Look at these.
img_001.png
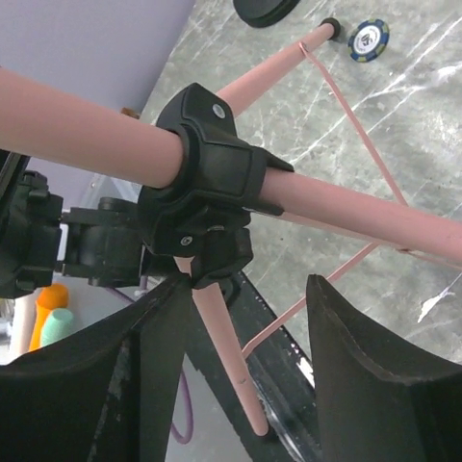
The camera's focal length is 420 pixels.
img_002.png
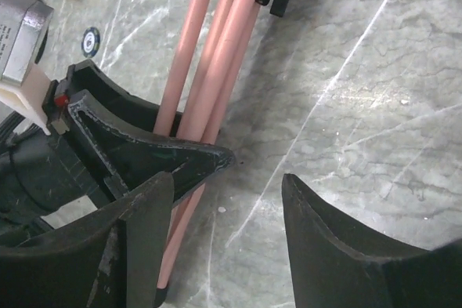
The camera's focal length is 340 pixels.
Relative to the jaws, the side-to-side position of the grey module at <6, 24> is 11.3 cm left.
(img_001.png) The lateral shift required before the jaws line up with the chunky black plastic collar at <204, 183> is 1.2 cm left.
